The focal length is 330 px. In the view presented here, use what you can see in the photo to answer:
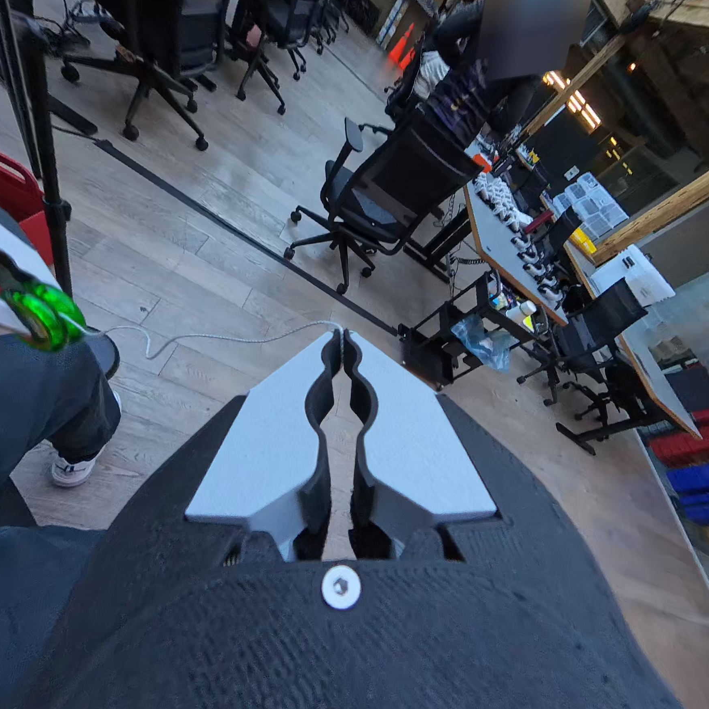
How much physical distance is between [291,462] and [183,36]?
2.16 metres

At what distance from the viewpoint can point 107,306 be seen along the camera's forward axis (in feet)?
3.91

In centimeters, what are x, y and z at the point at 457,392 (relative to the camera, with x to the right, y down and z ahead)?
(71.6, 28.1, 228.7)

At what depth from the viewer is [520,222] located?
250.9 centimetres

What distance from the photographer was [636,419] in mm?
2692

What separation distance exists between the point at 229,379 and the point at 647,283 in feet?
12.81

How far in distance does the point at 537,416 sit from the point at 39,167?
3.23 meters

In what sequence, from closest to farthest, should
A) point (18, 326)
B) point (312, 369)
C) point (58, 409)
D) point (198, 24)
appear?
point (312, 369) < point (18, 326) < point (58, 409) < point (198, 24)

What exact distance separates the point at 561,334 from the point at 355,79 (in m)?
4.71

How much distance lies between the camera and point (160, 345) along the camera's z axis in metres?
1.23

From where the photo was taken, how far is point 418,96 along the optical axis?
341.5 centimetres

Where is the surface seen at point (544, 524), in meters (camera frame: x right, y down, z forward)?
(0.036, 0.033, 0.063)

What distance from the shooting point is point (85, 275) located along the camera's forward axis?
1.20 meters

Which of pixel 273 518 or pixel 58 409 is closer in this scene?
pixel 273 518

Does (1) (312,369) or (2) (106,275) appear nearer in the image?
(1) (312,369)

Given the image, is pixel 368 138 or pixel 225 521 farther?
pixel 368 138

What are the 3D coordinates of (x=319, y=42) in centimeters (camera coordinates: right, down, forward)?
(-48.5, -420.6, 451.2)

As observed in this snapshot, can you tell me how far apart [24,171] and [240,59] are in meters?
2.49

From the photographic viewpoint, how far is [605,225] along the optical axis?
4207mm

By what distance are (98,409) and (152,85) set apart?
1.93 m

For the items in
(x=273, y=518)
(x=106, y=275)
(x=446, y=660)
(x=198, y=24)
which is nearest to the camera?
(x=446, y=660)

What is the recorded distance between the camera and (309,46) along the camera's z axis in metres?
4.42

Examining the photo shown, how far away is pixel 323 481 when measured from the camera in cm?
7.3
